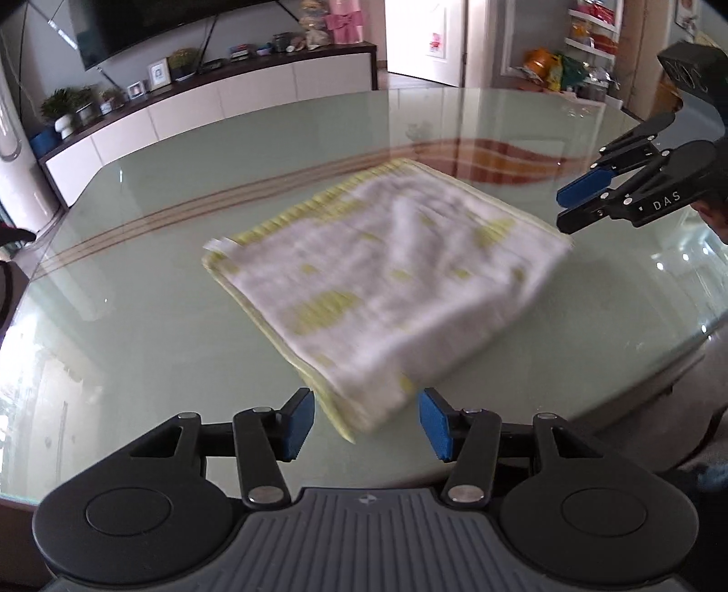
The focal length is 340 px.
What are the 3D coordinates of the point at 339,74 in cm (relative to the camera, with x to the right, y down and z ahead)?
(-14.0, -123.2, 139.2)

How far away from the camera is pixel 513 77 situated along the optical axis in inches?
72.00

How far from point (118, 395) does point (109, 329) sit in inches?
3.20

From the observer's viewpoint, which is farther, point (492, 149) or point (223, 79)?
point (223, 79)

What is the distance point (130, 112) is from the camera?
124.6 centimetres

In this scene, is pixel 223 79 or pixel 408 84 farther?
pixel 408 84

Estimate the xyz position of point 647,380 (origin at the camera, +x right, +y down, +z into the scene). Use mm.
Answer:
(231, 50, 208)

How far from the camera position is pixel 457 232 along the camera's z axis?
0.290 metres

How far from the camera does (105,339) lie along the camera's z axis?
10.13 inches

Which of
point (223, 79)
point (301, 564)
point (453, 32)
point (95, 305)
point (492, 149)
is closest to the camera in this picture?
point (301, 564)

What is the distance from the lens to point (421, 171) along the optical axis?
36.1 centimetres

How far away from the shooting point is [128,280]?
0.305 metres

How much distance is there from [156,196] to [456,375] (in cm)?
47.1

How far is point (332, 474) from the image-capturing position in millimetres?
189

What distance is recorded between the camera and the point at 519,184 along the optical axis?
375 mm

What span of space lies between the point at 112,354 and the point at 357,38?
1.901 meters

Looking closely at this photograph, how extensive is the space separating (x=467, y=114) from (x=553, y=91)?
201.5 cm

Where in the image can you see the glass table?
[182,191]
